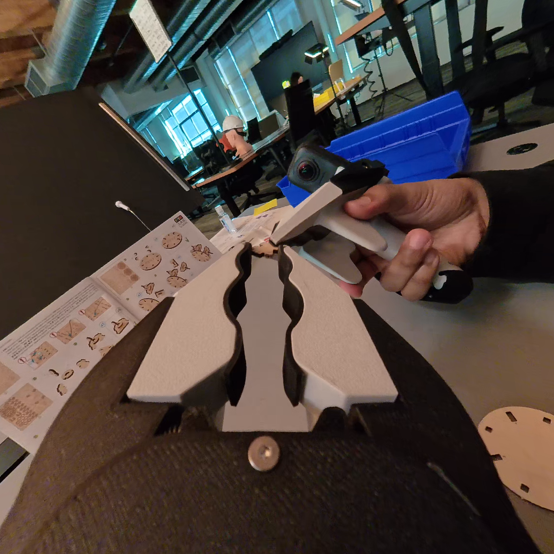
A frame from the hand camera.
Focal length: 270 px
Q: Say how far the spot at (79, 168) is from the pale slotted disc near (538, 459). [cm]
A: 59.9 centimeters
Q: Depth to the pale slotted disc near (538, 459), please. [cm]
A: 15.6 centimeters
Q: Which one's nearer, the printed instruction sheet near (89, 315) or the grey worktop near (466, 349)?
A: The grey worktop
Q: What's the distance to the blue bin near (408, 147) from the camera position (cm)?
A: 37.4 centimeters
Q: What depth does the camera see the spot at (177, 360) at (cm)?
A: 7.2 centimeters
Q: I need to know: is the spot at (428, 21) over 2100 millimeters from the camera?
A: No
